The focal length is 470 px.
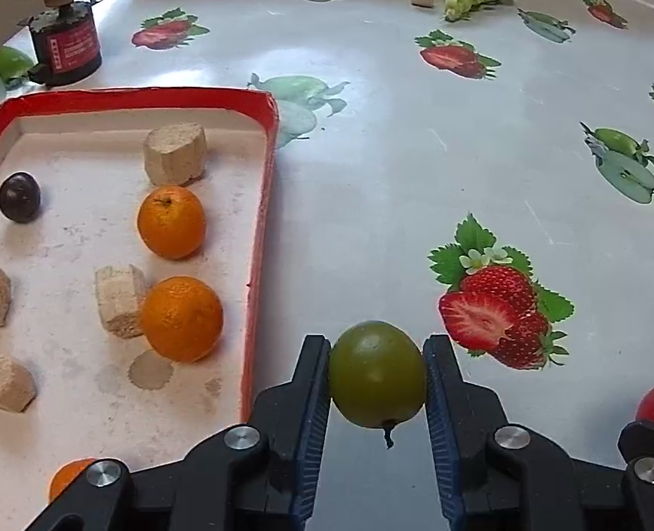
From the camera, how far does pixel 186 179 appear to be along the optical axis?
0.250m

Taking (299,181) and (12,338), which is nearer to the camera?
(12,338)

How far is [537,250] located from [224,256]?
0.173 meters

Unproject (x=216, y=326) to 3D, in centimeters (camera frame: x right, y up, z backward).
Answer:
(-4.5, -2.5, -18.6)

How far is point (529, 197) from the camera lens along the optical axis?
272mm

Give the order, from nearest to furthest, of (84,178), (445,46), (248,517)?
(248,517) < (84,178) < (445,46)

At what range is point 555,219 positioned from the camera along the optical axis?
26.3 cm

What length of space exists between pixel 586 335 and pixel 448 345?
0.144 m

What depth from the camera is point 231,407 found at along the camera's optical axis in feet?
0.606

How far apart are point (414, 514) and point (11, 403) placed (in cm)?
17.4

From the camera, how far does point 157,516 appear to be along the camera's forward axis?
0.073 metres

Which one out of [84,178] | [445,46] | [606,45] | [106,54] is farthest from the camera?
[606,45]

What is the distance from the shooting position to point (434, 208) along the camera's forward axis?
0.261m

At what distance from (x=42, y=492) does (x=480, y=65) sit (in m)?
0.434

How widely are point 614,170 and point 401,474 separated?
27.5 centimetres

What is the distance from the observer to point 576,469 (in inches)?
2.89

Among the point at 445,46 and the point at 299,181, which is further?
the point at 445,46

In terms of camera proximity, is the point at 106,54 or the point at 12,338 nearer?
the point at 12,338

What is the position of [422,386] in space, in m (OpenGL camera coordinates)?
(0.023, -0.030, -0.112)

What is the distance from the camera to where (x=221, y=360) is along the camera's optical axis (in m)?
0.197

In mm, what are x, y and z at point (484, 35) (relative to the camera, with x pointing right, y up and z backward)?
(159, 235, -416)

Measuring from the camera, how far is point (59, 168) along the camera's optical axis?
10.27 inches

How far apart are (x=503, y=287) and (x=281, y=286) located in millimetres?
114
